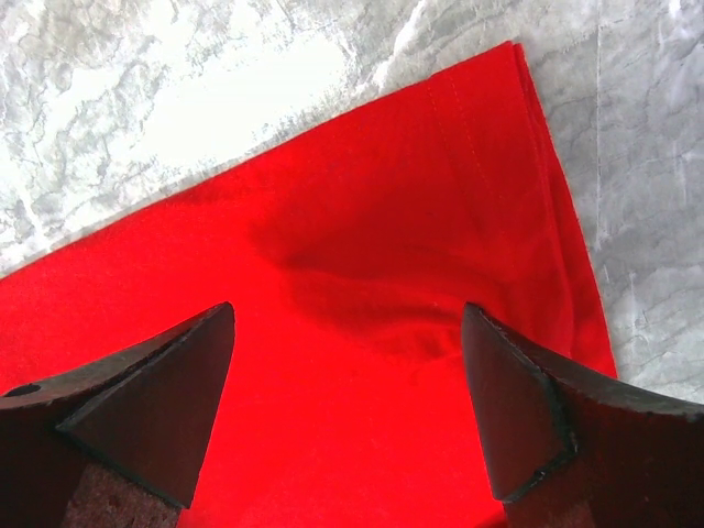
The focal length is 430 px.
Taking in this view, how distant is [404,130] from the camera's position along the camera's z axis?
13.3 cm

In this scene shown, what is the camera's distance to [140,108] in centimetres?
15.3

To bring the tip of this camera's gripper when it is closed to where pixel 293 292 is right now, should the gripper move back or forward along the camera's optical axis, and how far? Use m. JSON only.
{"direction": "forward", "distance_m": 0.021}

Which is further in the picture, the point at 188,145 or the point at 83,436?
the point at 188,145

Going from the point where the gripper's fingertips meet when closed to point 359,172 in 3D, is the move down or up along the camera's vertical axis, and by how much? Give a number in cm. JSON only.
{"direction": "up", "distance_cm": 4.8}

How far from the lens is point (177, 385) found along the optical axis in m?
0.104

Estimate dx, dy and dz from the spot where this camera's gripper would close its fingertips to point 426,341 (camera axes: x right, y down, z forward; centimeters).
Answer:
(3.1, 1.2, 1.7)

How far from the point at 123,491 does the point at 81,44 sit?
144 millimetres

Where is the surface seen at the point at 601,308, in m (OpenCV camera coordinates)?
(0.081, 0.016, 0.145)

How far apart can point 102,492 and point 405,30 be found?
0.426ft

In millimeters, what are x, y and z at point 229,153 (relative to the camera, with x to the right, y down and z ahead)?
(-46, -38, 153)

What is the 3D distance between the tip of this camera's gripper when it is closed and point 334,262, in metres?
0.021

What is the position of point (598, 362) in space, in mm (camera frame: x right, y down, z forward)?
(84, 36, 152)

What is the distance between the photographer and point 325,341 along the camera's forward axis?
0.582 feet

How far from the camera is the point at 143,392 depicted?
89mm

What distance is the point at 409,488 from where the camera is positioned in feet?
0.692

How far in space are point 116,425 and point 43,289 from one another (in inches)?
6.71

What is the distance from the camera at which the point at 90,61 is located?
0.149 metres

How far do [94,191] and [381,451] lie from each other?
0.558ft

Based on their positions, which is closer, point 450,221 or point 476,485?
point 450,221

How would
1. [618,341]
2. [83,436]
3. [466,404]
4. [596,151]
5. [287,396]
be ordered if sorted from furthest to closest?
[287,396] → [466,404] → [618,341] → [596,151] → [83,436]

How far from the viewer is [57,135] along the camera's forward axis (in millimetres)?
167

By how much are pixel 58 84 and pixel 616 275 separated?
0.678ft

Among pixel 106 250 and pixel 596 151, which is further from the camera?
pixel 106 250

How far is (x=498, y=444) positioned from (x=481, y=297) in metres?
0.055

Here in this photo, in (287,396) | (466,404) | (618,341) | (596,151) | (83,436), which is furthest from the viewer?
(287,396)

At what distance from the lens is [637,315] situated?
0.145m
